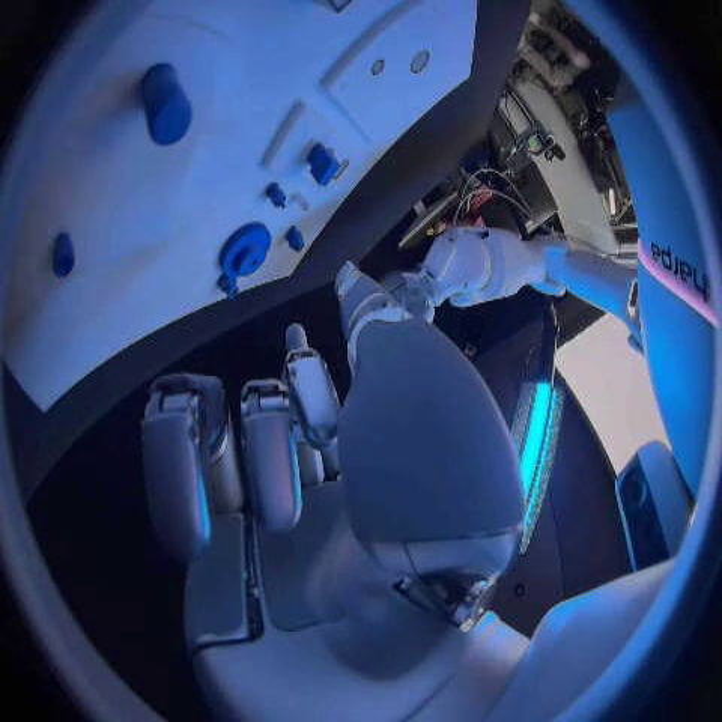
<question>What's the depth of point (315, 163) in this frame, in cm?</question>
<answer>14.1</answer>
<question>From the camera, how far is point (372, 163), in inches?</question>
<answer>8.9</answer>
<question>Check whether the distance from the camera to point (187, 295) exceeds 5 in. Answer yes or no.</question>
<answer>yes</answer>
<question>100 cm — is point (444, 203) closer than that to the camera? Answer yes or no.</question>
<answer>no</answer>
